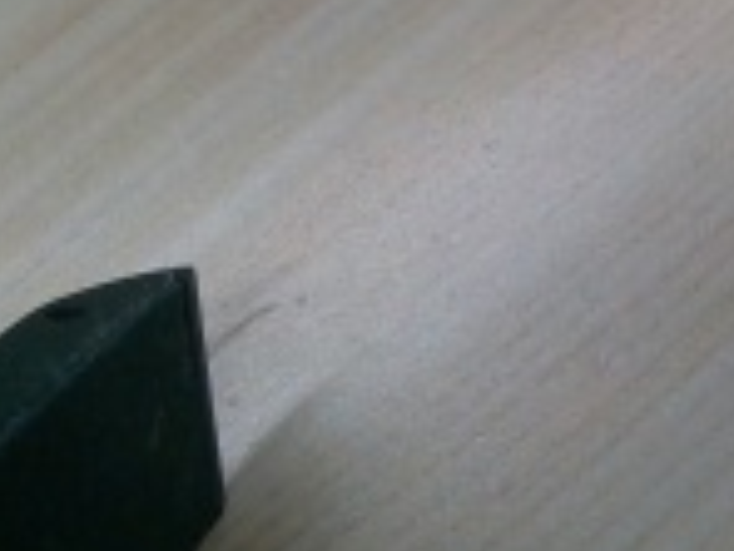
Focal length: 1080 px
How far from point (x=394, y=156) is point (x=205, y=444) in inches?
approximately 1.6 inches
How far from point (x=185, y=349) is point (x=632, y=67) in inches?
approximately 2.3 inches
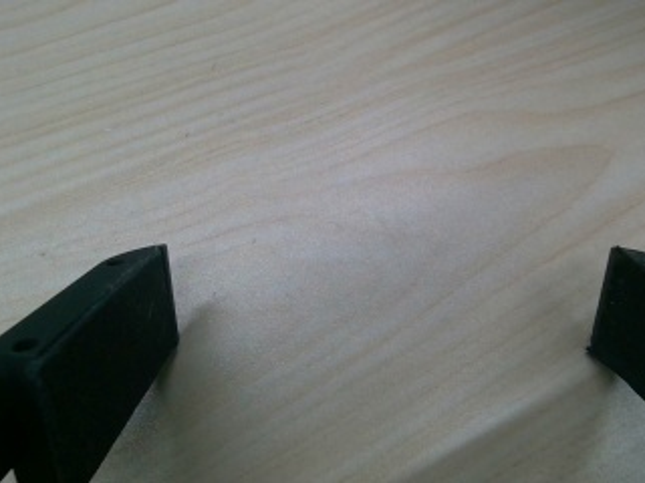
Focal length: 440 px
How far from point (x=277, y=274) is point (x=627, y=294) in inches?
approximately 2.8 inches
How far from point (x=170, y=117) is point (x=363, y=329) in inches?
approximately 3.3 inches
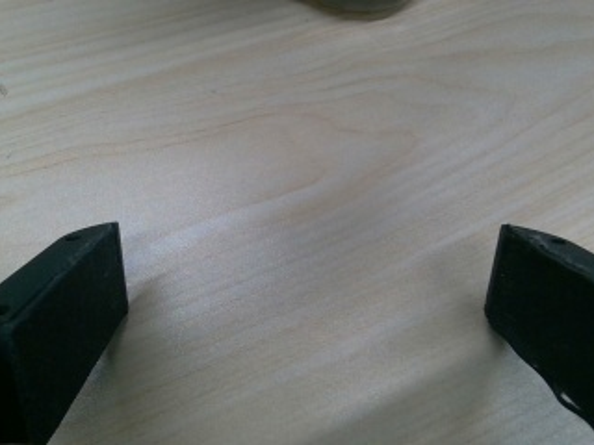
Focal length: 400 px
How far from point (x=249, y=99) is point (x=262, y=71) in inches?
approximately 0.5 inches
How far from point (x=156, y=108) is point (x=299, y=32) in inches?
approximately 2.3 inches
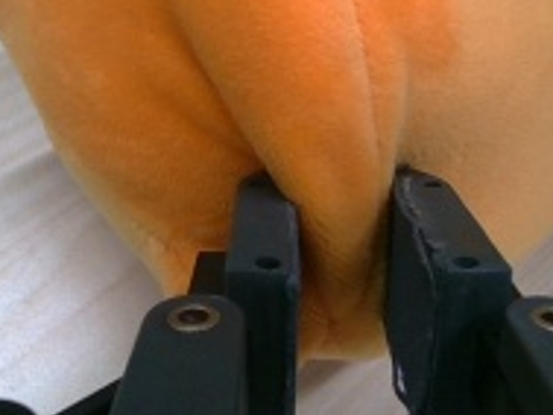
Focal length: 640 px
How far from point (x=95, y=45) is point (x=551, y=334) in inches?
approximately 2.9 inches
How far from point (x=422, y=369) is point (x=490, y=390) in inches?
approximately 0.3 inches
